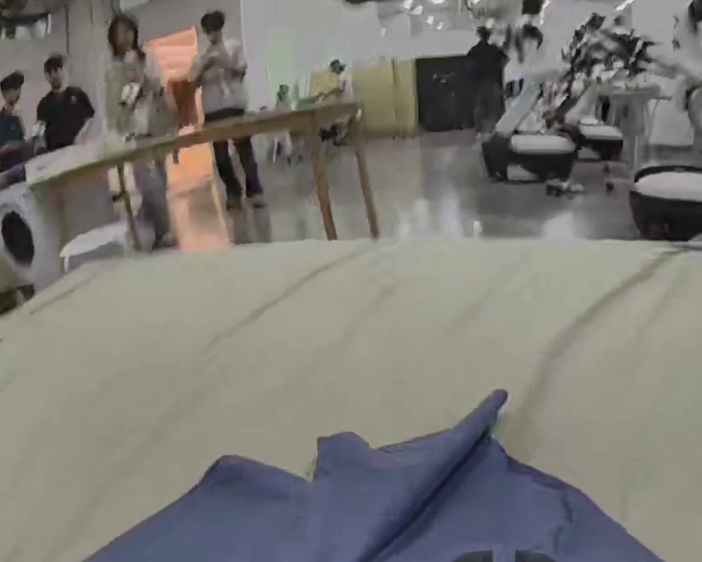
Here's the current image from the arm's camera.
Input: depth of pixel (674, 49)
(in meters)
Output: 1.648 m
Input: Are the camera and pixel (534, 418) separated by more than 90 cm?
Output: No
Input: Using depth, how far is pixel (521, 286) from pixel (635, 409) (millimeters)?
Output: 312 mm
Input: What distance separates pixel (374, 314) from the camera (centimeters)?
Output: 64.2 cm
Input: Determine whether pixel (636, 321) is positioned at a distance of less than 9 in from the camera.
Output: No
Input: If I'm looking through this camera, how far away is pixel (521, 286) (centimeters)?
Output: 65.4 cm
